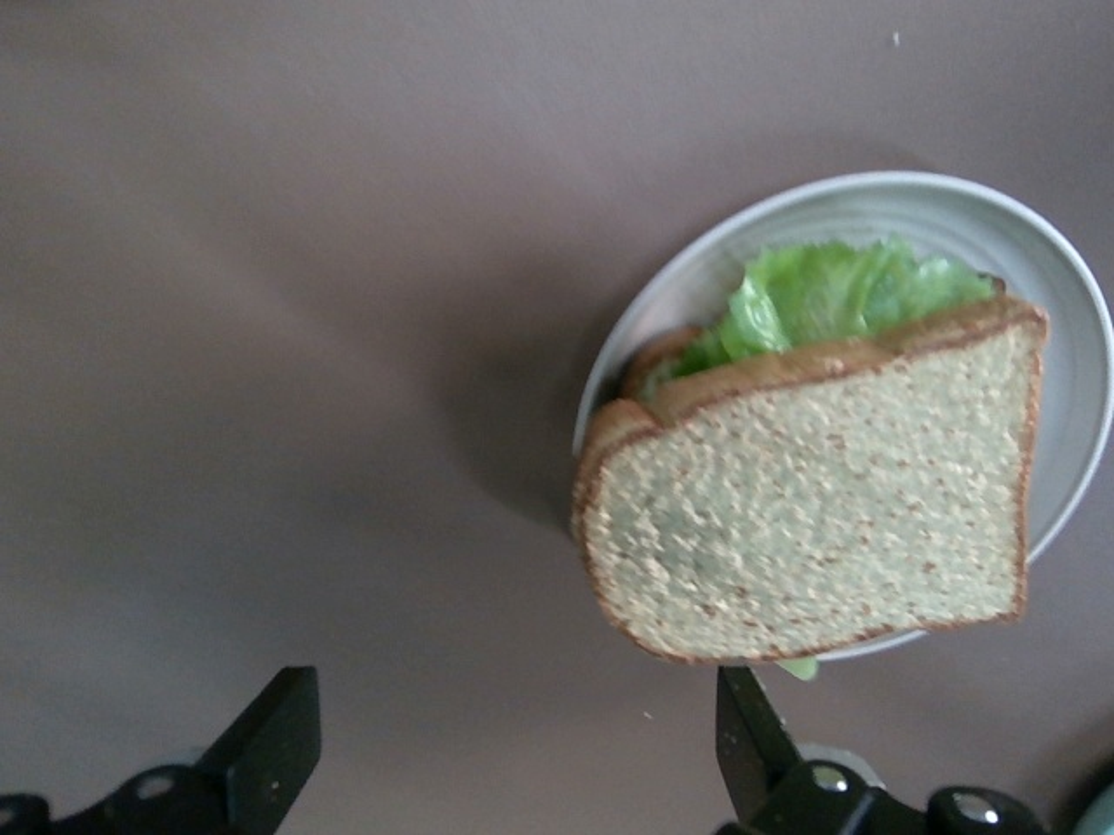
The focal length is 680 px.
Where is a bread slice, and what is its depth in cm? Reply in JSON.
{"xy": [810, 500], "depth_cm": 20.2}
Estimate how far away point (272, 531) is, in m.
0.282
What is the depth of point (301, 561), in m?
0.289
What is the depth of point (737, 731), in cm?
13.1
